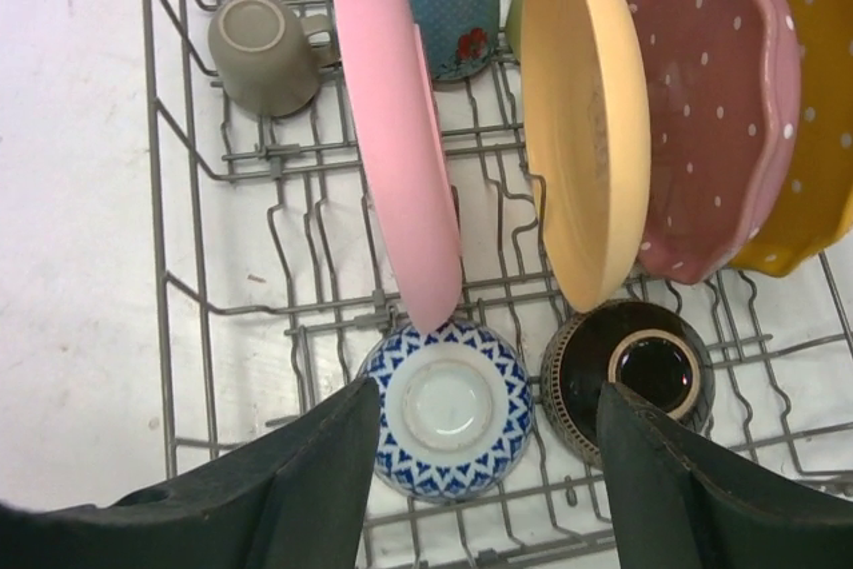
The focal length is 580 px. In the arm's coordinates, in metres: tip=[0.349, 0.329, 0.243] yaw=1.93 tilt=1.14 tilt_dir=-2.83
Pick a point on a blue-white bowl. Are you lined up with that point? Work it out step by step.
Blue-white bowl: pixel (450, 374)
Going straight down, the gripper lands at: (462, 436)
Offset right in the image ≈ -0.008 m
Offset up in the image ≈ 0.034 m
Image right, in the arm's axes = (cos(yaw), sin(yaw)) = (cos(1.93), sin(1.93)) = (-0.352, 0.936)
Image up, in the arm's axes = (-sin(yaw), cos(yaw)) = (-0.936, -0.352)
Move = offset right * image right + offset up * image up = -0.008 * (-0.352, 0.936) + 0.034 * (-0.936, -0.352) = (-0.029, -0.019) m
New position = tip + move = (0.349, 0.329) + (-0.029, -0.019) = (0.320, 0.310) m
Length of the move = sqrt((-0.029)^2 + (-0.019)^2) = 0.035 m
Lined up (within 0.02 m)? 0.035 >= 0.02, so no
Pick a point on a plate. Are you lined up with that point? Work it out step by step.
Plate: pixel (850, 32)
Going straight down, the gripper lands at: (462, 436)
Offset right in the image ≈ 0.174 m
Offset up in the image ≈ 0.179 m
Image right, in the arm's axes = (cos(yaw), sin(yaw)) = (cos(1.93), sin(1.93)) = (-0.352, 0.936)
Image up, in the arm's axes = (-sin(yaw), cos(yaw)) = (-0.936, -0.352)
Move = offset right * image right + offset up * image up = 0.174 * (-0.352, 0.936) + 0.179 * (-0.936, -0.352) = (-0.229, 0.100) m
New position = tip + move = (0.349, 0.329) + (-0.229, 0.100) = (0.120, 0.429) m
Length of the move = sqrt((-0.229)^2 + 0.100^2) = 0.250 m
Lined up (within 0.02 m)? 0.250 >= 0.02, so no
